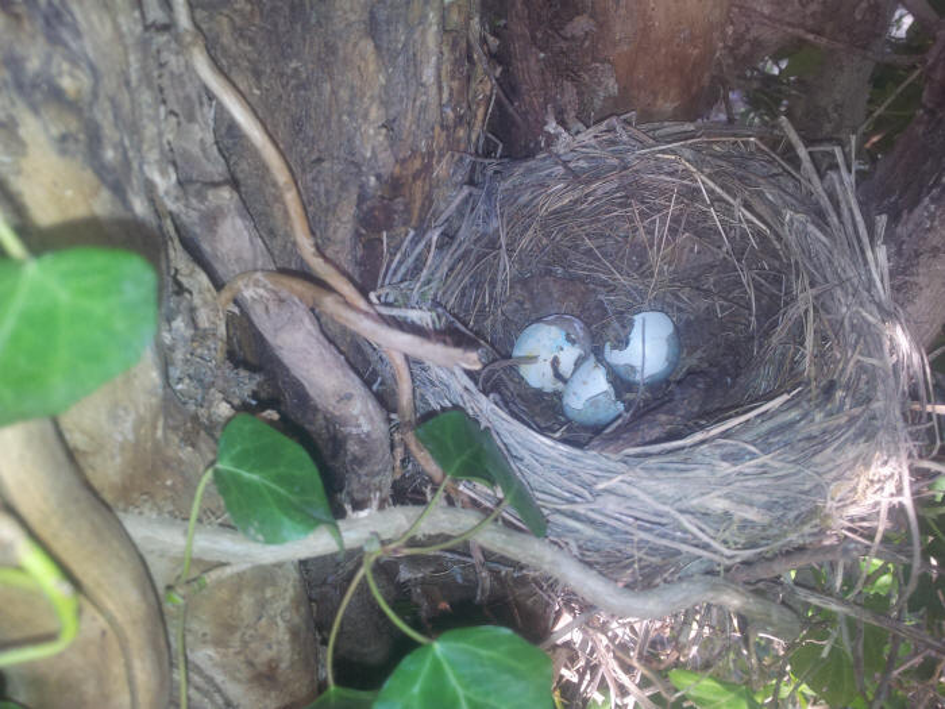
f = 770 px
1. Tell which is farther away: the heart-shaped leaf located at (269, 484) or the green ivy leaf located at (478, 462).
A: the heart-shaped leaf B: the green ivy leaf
B: the green ivy leaf
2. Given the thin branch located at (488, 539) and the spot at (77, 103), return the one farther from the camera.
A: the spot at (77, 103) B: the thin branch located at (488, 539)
B: the thin branch located at (488, 539)
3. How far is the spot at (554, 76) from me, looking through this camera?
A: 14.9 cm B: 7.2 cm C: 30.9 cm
C: 30.9 cm
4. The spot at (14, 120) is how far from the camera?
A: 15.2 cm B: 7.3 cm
A: 15.2 cm
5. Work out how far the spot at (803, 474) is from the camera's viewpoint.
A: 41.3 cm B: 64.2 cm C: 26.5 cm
C: 26.5 cm
